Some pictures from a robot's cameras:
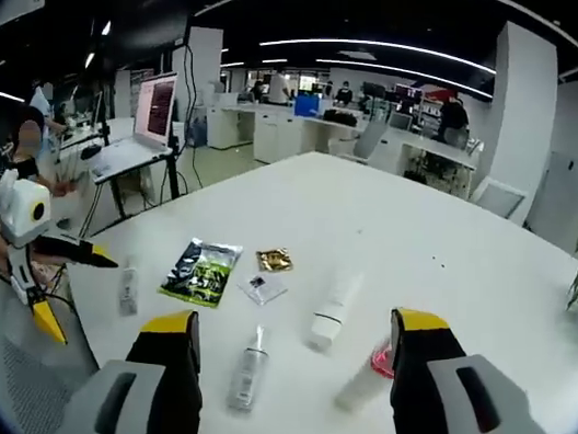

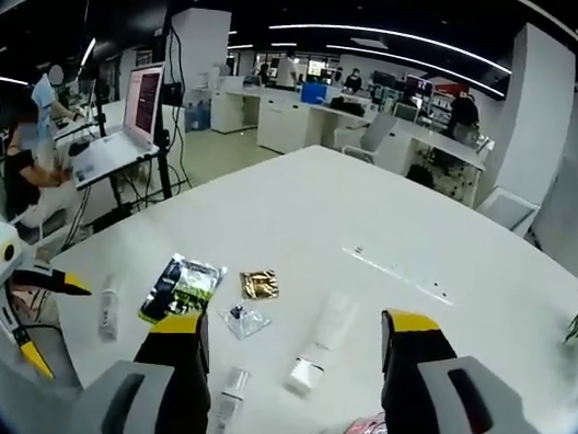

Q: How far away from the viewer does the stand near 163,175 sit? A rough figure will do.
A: 78 cm
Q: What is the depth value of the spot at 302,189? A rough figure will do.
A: 72 cm
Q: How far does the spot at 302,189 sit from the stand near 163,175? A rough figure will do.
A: 53 cm
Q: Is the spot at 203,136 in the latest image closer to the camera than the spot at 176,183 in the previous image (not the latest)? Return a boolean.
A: false
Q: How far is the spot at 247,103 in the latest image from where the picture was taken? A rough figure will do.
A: 359 cm
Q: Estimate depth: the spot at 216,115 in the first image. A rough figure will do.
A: 344 cm
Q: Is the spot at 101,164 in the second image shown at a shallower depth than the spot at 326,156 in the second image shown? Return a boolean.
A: true
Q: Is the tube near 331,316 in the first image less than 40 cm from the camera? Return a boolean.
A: true
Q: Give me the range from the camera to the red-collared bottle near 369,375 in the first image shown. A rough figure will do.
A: 16 cm
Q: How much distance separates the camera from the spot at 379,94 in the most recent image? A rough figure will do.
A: 456 cm
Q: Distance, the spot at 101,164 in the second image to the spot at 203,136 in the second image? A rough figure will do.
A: 326 cm
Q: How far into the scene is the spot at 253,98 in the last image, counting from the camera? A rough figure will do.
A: 358 cm
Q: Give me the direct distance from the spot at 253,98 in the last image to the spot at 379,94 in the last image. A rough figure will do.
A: 299 cm
